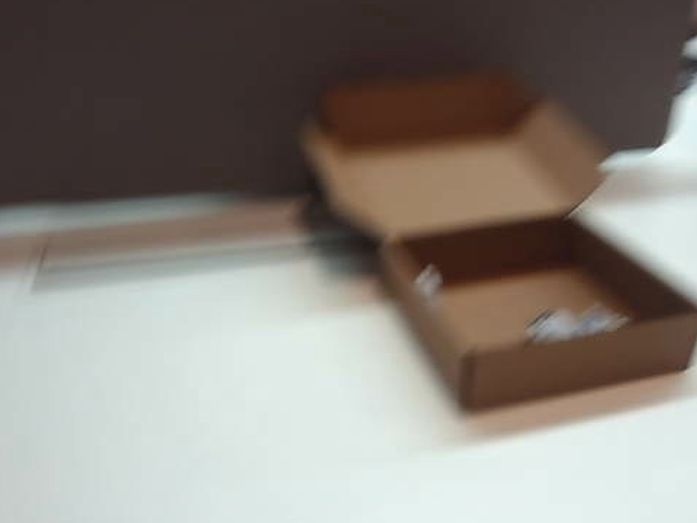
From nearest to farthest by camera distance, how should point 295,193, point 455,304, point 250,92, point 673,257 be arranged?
point 455,304 < point 673,257 < point 250,92 < point 295,193

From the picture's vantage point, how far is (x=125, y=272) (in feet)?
2.23

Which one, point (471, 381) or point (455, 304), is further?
point (455, 304)

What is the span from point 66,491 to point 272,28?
1.650 ft

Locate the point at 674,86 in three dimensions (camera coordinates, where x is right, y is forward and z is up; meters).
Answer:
(0.420, 0.852, 0.225)

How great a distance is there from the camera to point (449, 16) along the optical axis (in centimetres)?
75.0

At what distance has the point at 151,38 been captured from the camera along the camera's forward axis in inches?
27.78

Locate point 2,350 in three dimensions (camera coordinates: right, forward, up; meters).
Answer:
(-0.293, 0.570, -0.076)

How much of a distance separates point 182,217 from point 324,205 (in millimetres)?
168

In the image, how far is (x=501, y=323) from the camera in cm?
58.8

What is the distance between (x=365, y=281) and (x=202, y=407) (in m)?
0.22

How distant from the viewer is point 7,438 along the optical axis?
47.8cm

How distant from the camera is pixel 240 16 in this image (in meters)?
0.71

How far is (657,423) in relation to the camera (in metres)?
0.47

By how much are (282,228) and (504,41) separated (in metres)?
0.34

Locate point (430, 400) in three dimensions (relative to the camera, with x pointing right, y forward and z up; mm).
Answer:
(63, 499, -107)

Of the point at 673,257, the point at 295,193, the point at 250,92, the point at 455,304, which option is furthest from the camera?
the point at 295,193

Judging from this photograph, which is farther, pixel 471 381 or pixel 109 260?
pixel 109 260

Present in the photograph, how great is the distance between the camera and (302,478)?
1.424 feet

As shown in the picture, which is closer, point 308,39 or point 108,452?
point 108,452

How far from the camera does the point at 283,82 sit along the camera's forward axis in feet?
2.47

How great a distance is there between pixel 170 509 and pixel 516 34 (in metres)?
0.63

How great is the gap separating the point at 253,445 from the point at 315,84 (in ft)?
1.46
